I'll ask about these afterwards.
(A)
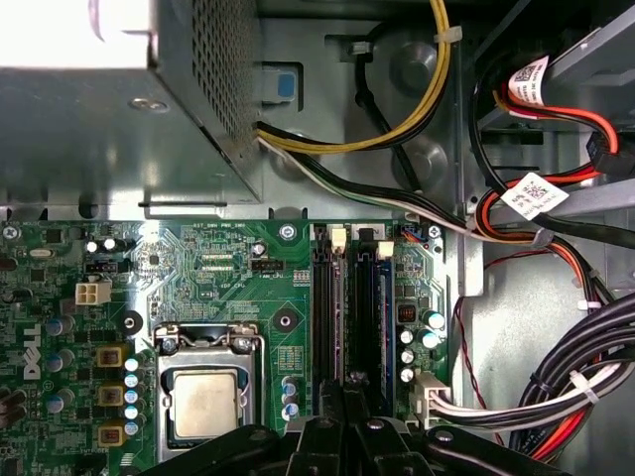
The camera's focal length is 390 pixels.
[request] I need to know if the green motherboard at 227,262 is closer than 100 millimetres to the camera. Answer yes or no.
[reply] No
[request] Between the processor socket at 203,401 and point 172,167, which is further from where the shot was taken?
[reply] The processor socket at 203,401
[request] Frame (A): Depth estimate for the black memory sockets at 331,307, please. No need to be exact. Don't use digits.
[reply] One hundred eighty-seven millimetres
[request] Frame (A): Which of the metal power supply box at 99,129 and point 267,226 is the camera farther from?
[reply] Point 267,226
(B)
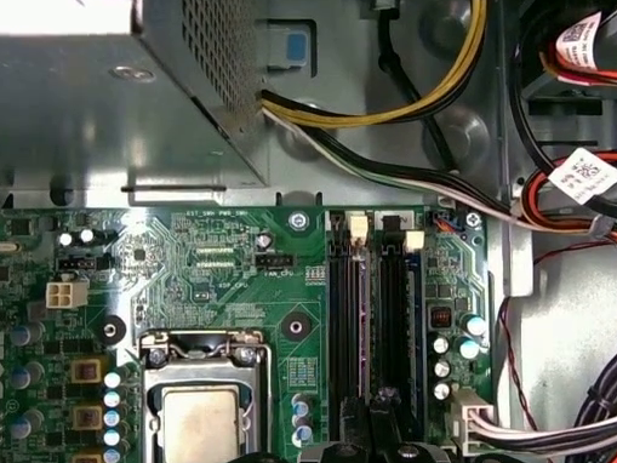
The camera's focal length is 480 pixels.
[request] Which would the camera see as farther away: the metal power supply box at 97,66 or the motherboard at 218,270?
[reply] The motherboard
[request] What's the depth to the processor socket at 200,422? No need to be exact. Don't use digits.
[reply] One hundred ninety-one millimetres
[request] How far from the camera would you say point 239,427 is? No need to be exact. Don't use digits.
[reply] One hundred ninety-one millimetres
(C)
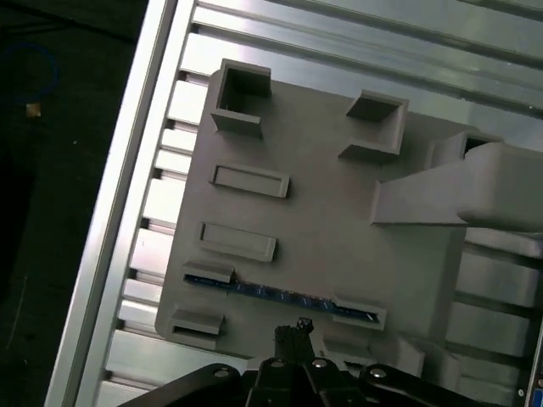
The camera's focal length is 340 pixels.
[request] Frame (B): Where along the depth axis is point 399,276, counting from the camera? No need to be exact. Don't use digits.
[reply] One hundred eighty-five millimetres
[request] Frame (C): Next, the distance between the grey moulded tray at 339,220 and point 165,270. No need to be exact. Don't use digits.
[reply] One hundred thirty-eight millimetres
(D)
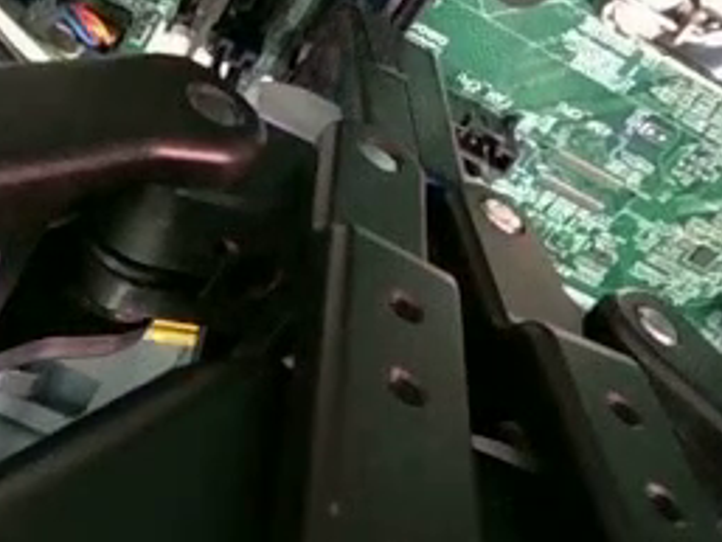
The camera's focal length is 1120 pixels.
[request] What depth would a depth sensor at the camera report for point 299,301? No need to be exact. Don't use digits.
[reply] Ninety-six millimetres
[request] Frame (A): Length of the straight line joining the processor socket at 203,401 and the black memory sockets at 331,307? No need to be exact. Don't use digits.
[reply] Seventy-four millimetres
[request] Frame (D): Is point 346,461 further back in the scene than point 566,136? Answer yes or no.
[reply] No
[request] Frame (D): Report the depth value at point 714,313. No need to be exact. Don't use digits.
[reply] Two hundred thirty millimetres
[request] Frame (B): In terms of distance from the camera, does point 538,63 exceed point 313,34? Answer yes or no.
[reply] No
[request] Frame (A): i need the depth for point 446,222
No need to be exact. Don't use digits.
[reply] One hundred eighty-seven millimetres
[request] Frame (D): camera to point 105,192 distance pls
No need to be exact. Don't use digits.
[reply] One hundred four millimetres
